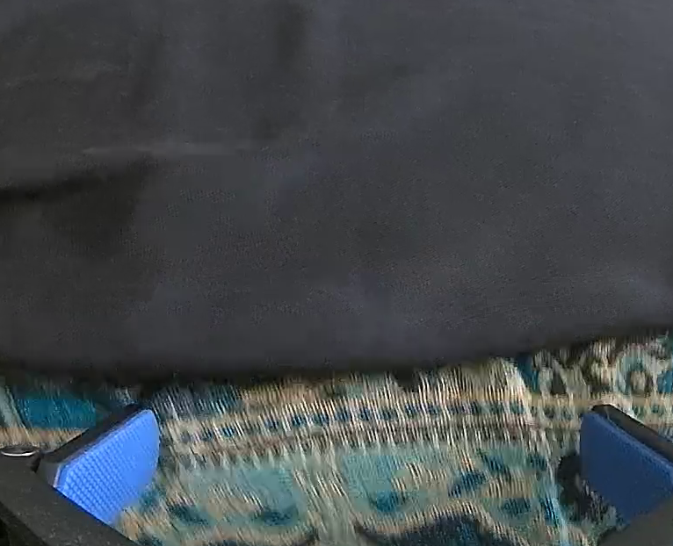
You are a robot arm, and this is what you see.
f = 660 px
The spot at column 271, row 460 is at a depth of 0.15 meters.
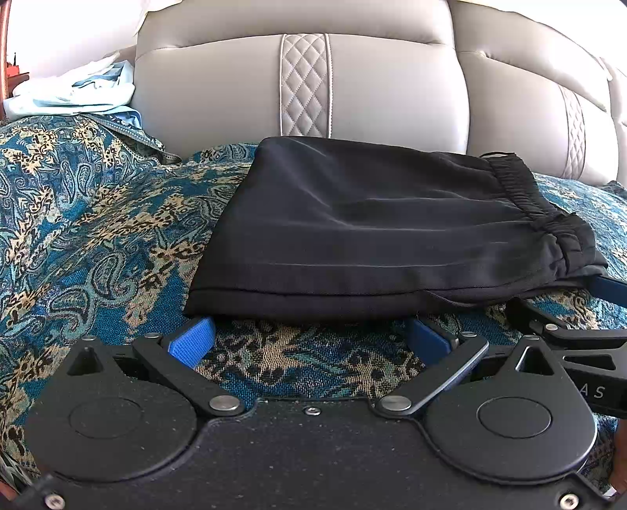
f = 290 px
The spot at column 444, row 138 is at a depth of 0.50 meters.
